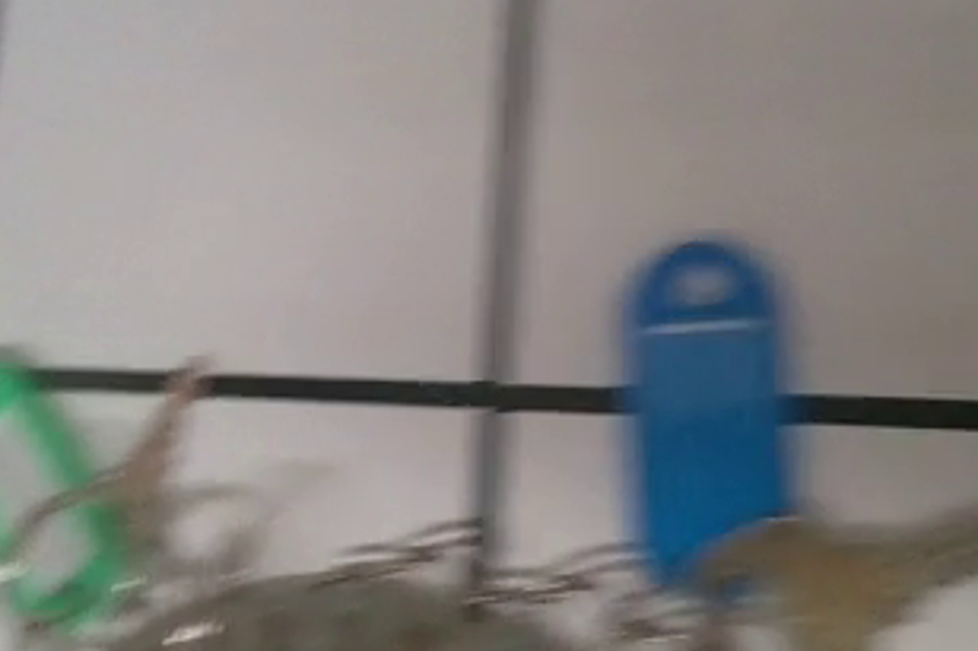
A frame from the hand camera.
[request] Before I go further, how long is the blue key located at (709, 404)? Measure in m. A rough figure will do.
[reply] Roughly 0.04 m
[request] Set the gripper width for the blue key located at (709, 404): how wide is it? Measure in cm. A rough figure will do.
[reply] Roughly 2 cm
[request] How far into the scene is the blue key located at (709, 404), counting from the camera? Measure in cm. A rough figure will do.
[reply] Roughly 17 cm
